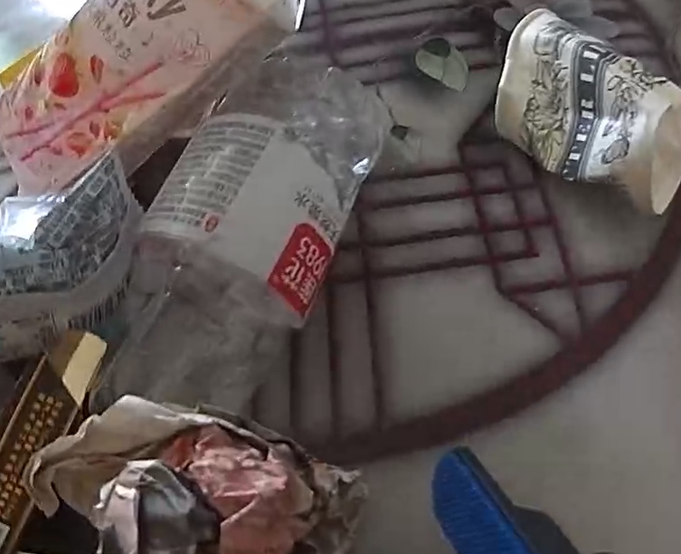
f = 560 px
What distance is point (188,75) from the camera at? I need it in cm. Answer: It's about 18.0 cm away.
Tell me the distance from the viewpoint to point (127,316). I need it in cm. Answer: Depth: 17.6 cm.
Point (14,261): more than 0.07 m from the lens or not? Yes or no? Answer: Yes
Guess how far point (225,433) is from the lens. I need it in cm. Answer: Close to 12.5 cm.
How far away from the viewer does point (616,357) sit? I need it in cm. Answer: Point (616,357) sits about 17.9 cm away.
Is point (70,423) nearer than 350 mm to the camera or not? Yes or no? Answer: Yes
